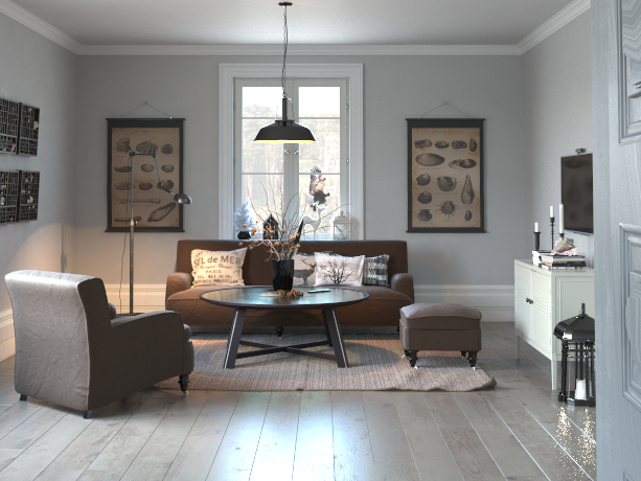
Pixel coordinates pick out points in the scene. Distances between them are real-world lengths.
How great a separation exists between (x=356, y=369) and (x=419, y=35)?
11.1 feet

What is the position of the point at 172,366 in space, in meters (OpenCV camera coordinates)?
(-0.91, 0.77, 5.69)

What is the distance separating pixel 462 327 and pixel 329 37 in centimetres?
331

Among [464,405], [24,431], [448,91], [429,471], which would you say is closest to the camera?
[429,471]

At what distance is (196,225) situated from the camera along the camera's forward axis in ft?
30.3

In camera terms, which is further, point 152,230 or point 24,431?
point 152,230

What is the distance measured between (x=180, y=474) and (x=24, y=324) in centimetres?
188

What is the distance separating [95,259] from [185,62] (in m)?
2.17

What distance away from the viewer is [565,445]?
4.77m

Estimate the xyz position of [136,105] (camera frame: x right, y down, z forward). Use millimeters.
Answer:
(-1836, -1351, 9174)

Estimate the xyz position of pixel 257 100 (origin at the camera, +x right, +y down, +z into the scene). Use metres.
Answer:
(-0.63, -1.39, 9.21)

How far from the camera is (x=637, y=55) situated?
172cm

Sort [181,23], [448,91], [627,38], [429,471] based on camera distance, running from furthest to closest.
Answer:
[448,91]
[181,23]
[429,471]
[627,38]

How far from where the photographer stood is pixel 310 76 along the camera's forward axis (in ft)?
30.0

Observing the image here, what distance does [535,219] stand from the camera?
871 cm

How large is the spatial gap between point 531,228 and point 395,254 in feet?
4.48

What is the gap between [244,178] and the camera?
9.25 m

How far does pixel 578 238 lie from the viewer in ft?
23.9

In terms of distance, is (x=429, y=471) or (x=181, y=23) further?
(x=181, y=23)

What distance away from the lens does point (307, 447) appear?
474 cm

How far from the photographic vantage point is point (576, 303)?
6062 millimetres

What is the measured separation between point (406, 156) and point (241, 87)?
5.84 ft

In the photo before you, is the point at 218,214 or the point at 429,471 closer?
the point at 429,471
